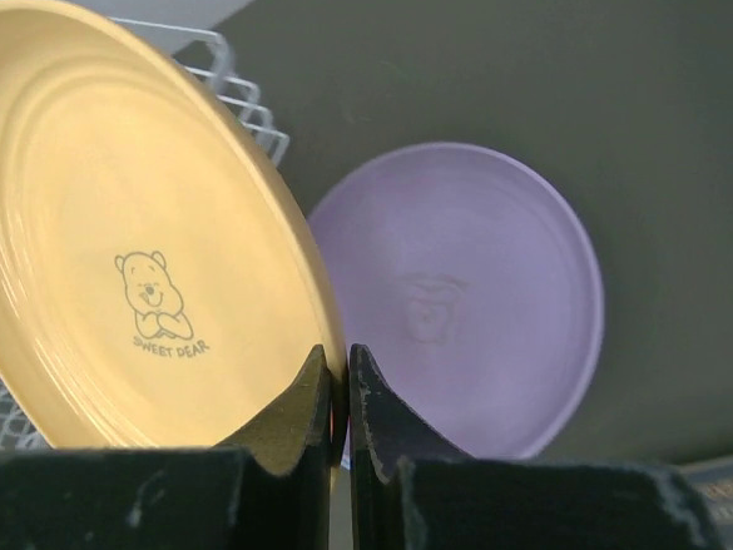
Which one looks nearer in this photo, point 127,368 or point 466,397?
point 127,368

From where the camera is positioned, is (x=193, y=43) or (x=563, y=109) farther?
(x=193, y=43)

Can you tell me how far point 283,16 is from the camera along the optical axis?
17.77 inches

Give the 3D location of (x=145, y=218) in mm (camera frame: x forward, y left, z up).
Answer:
(174, 79, 20)

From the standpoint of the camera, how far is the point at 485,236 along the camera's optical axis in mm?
295

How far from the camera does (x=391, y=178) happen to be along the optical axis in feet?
1.05

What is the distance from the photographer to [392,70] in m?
0.38

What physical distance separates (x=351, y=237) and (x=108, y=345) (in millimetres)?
171

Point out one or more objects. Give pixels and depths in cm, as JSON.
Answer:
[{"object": "orange plate", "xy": [130, 222], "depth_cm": 17.8}, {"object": "lilac-purple plate", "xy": [481, 297], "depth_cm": 29.1}]

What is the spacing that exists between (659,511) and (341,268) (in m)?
0.30

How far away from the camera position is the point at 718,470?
230mm

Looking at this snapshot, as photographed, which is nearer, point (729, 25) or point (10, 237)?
point (10, 237)

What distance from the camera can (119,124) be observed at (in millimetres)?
164

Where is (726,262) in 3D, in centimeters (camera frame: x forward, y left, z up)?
(25.7, -18.7, 0.6)

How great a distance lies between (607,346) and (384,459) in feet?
0.79

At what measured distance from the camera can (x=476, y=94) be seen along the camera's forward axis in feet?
1.14

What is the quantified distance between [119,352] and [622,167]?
0.29 meters

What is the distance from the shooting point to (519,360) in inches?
10.75
